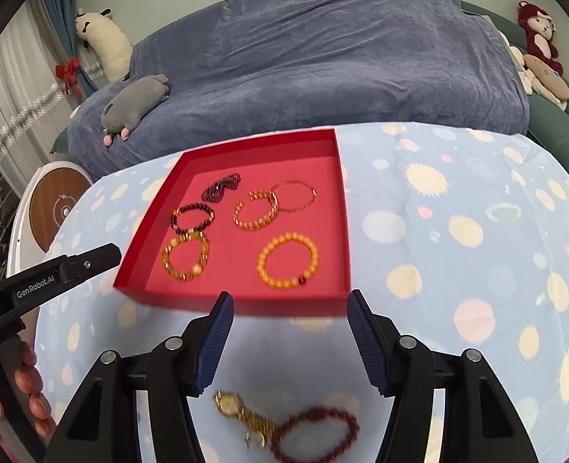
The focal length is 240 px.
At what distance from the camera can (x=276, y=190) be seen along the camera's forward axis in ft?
1.02

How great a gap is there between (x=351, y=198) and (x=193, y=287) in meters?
0.21

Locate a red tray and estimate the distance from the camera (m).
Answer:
[250,306], 0.182 m

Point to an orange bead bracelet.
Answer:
(288, 261)

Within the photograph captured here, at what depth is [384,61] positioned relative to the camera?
778 mm

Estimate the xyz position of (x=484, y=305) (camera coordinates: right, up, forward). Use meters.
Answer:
(0.190, -0.069, 0.158)

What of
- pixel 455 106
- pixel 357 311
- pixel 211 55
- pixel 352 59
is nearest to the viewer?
pixel 357 311

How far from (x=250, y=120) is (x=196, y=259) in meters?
0.67

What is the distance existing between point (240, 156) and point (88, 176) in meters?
1.16

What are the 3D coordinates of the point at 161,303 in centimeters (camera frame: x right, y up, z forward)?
(-12.8, -7.4, 21.6)

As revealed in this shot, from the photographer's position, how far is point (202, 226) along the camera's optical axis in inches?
11.54

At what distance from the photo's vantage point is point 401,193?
0.873 feet

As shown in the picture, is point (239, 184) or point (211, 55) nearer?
point (239, 184)

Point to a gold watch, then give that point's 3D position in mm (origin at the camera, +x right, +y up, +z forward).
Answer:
[231,404], at (-45, -143, 157)

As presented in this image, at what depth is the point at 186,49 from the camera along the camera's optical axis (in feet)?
3.24

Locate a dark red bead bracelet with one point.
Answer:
[315,438]

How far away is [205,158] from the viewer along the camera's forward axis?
35.6 centimetres

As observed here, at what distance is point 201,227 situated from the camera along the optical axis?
29.3 centimetres

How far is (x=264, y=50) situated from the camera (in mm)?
899

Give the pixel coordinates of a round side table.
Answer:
(58, 209)

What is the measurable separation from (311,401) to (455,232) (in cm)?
22.5

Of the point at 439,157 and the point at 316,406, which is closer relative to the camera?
the point at 316,406
